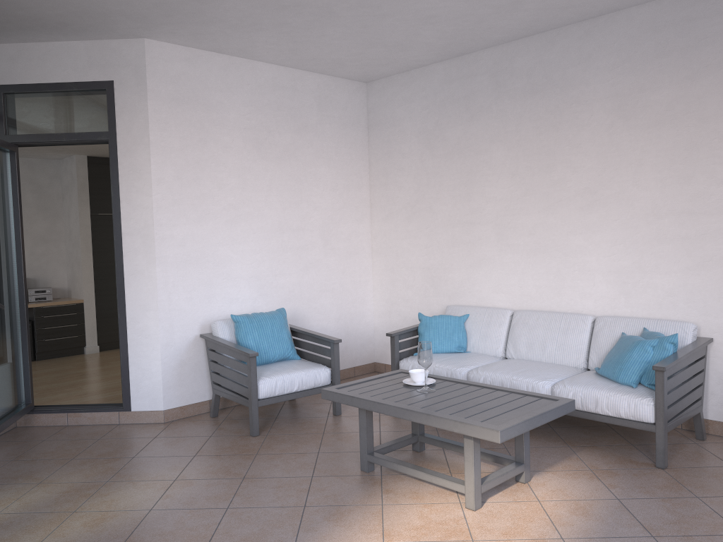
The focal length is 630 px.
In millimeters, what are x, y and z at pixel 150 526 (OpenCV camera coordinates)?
(-1030, 1247, 3051)

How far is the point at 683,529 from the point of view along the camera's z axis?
2847 mm

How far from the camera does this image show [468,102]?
5352mm

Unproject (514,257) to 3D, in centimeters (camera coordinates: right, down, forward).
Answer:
(125, -11, 512)

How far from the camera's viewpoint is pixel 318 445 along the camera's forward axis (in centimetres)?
416

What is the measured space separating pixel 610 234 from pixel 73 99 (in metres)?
4.10

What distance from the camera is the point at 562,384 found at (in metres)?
4.02

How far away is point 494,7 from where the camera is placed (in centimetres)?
424

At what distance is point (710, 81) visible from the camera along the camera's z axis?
3997 mm

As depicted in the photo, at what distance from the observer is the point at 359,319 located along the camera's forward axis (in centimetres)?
620

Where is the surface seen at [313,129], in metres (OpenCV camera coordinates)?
(-0.44, -1.30, 5.77)

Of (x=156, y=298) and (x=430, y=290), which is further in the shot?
(x=430, y=290)

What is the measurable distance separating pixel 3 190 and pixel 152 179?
3.39 ft

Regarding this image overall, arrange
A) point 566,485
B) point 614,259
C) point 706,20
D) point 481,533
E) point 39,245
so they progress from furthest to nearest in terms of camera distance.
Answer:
point 39,245, point 614,259, point 706,20, point 566,485, point 481,533

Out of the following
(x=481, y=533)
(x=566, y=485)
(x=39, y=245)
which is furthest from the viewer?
(x=39, y=245)

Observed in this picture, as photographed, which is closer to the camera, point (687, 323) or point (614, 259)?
point (687, 323)

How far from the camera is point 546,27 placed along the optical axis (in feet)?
15.4

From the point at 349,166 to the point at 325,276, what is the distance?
111cm

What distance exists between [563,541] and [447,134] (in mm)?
3665

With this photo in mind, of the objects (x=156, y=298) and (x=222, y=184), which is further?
(x=222, y=184)

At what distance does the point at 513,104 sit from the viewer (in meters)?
5.04

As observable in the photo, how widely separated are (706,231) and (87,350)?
298 inches

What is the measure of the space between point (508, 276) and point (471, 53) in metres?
1.91
